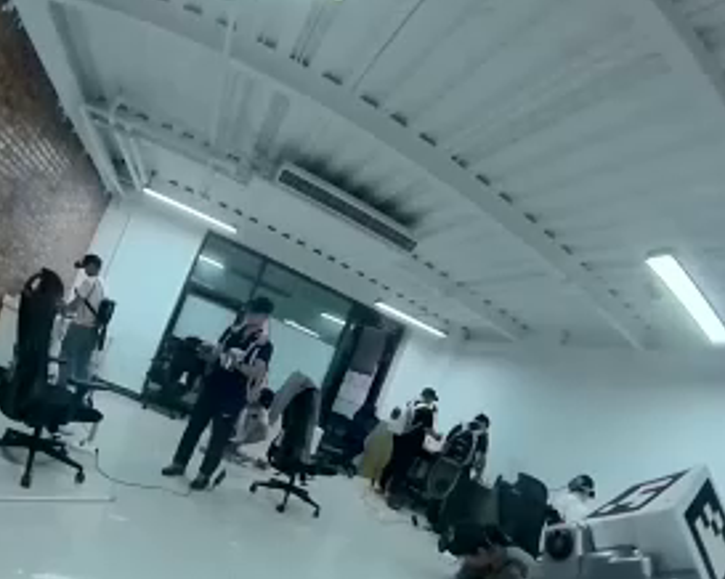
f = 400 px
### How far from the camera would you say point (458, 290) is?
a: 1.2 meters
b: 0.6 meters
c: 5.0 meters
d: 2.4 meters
c

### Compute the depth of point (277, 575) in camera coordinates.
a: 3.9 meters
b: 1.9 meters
b

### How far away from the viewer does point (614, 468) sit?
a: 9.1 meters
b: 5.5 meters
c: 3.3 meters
c

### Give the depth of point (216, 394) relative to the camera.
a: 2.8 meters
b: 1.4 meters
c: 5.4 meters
a

